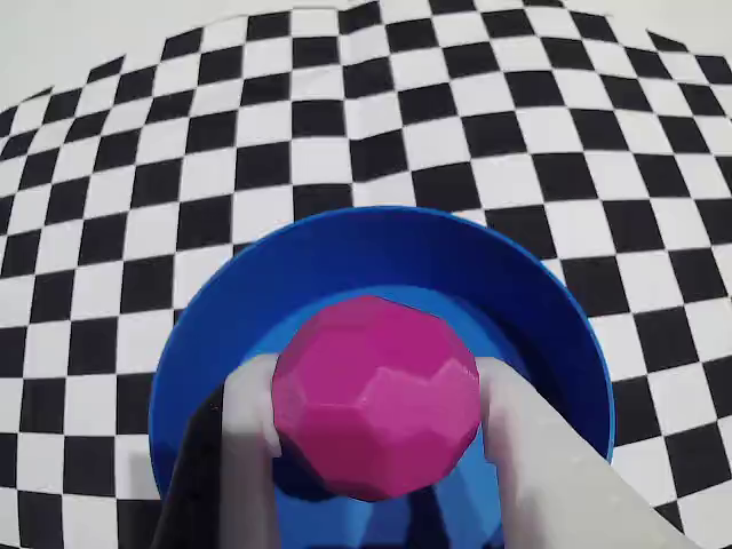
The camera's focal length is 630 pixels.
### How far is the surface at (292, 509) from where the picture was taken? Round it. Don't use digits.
fifteen centimetres

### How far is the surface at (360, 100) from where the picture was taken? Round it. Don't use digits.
twenty-three centimetres

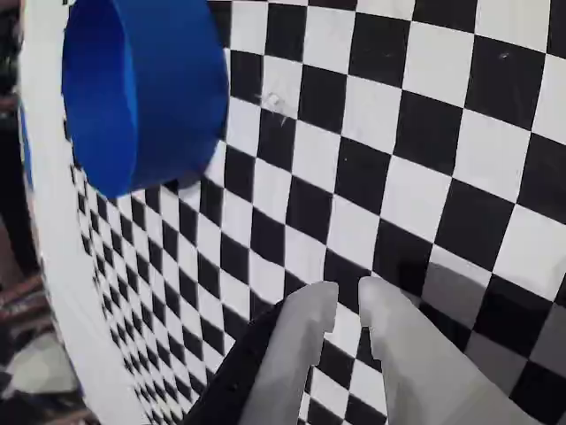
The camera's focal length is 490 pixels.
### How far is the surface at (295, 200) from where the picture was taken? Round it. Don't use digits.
eighteen centimetres

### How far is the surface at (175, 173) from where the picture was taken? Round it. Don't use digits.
twenty centimetres

